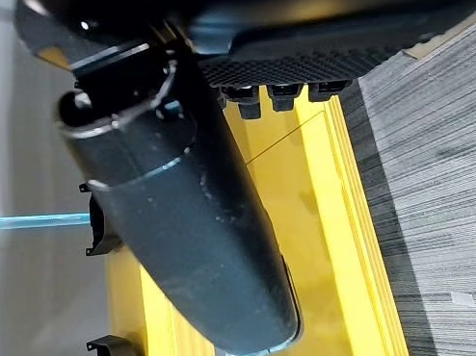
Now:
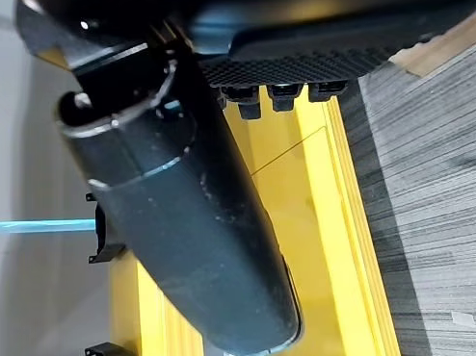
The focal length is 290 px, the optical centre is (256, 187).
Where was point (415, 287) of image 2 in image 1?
[414, 269]
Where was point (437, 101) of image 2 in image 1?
[435, 83]
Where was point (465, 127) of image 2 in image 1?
[464, 109]
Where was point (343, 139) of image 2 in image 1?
[342, 124]
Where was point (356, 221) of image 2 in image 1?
[356, 206]
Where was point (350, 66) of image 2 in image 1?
on the gripper
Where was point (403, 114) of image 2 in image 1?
[400, 97]
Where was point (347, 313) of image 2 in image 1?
[349, 297]
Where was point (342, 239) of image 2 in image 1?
[343, 223]
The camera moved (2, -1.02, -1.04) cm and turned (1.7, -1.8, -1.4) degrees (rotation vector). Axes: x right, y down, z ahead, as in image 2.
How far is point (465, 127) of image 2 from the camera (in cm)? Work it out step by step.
Same point in image 1: (464, 109)
Lens distortion: small
Without the rotation = (464, 109) rotated by (-1.7, 1.8, 1.4) degrees = (478, 122)
Parallax in x = 478 - 465 = 13 px
Pixels from centre = 478 - 256 = 222 px
Depth = (focal length × move right - pixels from centre × move ahead) / parallax = (290 × 2 - 222 × (-1.04)) / 13 = (580 - (-230.88)) / 13 = 810.88 / 13 = 62.4 cm
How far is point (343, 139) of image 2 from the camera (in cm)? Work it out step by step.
Same point in image 1: (342, 124)
Lens distortion: small
Without the rotation = (342, 124) rotated by (-1.7, 1.8, 1.4) degrees = (353, 135)
Parallax in x = 353 - 343 = 10 px
Pixels from centre = 353 - 256 = 97 px
Depth = (focal length × move right - pixels from centre × move ahead) / parallax = (290 × 2 - 97 × (-1.04)) / 10 = (580 - (-100.88)) / 10 = 680.88 / 10 = 68.1 cm
